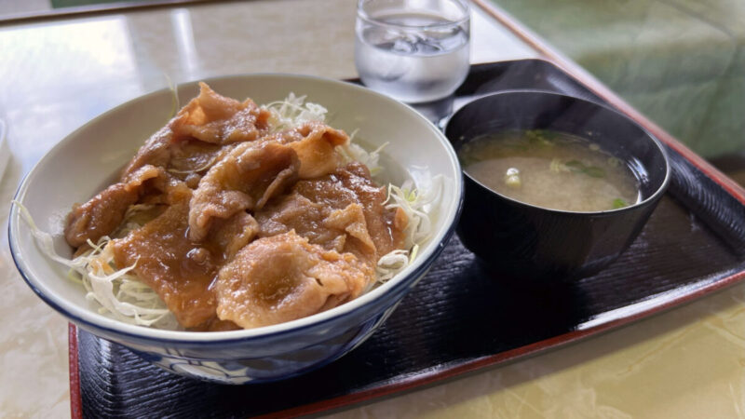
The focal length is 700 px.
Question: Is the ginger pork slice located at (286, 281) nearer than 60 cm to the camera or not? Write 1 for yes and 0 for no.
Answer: 1

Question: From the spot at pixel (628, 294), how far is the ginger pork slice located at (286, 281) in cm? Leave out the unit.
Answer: 17.6

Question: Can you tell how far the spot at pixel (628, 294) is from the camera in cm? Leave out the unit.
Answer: 34.4

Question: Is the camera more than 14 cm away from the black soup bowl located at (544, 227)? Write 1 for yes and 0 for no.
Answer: 1

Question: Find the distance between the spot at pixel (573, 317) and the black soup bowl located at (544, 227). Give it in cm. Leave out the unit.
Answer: 5.2

